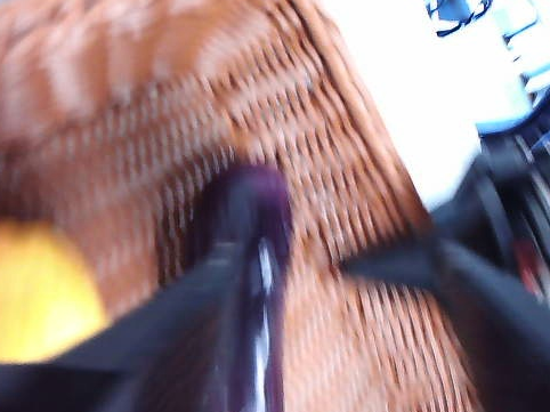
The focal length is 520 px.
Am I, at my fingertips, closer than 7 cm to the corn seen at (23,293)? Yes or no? no
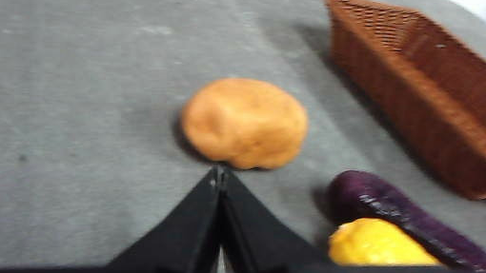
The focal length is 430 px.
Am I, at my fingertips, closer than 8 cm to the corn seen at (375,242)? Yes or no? no
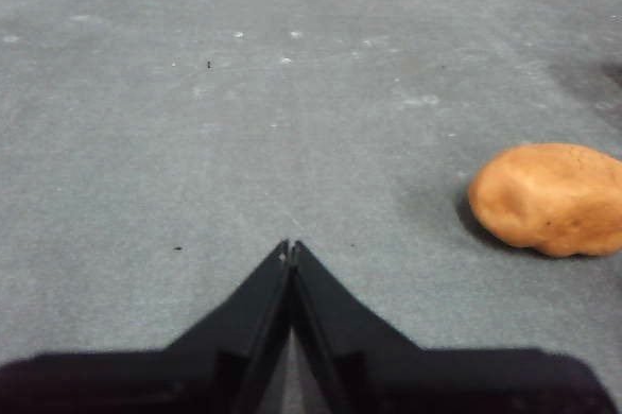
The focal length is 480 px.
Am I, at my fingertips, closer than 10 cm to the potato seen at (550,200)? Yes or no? no
